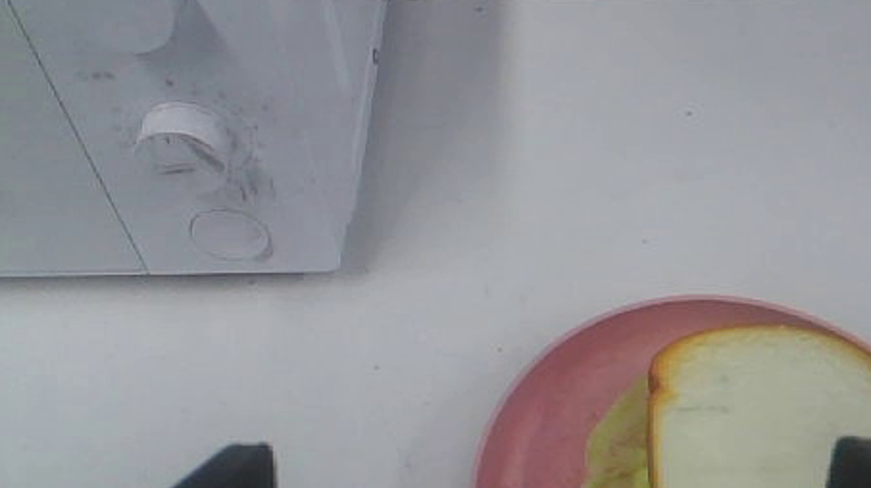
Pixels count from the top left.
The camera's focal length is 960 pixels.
Would the round button at x=223, y=231 make it through a 2 cm-wide passage? Yes or no?
=> No
Quick one: depth of the round button at x=223, y=231?
=> 44.3 cm
